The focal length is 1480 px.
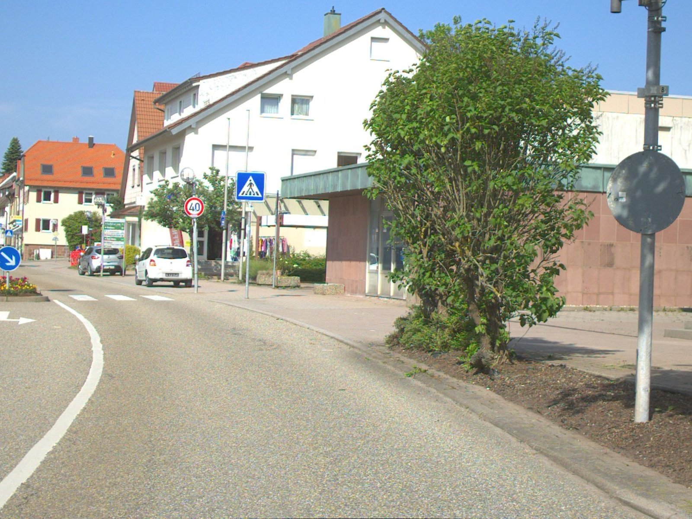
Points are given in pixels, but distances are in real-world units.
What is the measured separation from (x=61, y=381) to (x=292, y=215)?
43.6 metres

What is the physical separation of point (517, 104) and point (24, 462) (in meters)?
6.72

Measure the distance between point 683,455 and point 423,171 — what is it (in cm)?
765

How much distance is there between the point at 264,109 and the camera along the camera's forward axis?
224 feet

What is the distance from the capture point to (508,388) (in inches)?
566

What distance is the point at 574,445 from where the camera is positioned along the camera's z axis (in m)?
10.6

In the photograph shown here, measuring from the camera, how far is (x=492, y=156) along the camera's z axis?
52.9ft

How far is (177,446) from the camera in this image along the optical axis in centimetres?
1067

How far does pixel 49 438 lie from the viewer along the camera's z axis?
11.0m

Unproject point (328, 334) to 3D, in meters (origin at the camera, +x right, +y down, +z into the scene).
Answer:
(-0.27, 1.19, 23.62)

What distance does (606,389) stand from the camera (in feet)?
43.4

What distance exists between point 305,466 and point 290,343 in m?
11.8

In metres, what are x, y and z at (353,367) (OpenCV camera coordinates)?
(0.09, 1.27, 17.47)

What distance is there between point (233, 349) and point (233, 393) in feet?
19.5

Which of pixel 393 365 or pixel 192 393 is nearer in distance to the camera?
pixel 192 393

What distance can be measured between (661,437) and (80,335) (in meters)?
13.7

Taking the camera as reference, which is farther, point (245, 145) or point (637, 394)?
point (245, 145)

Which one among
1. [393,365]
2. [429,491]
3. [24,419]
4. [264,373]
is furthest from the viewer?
[393,365]

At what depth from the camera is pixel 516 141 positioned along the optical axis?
1494 centimetres

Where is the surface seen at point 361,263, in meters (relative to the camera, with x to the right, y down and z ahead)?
(0.46, 0.12, 43.42)

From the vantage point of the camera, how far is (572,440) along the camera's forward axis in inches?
429

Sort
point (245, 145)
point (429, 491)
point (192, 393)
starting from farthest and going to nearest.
1. point (245, 145)
2. point (192, 393)
3. point (429, 491)

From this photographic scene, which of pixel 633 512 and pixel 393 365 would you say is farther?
pixel 393 365
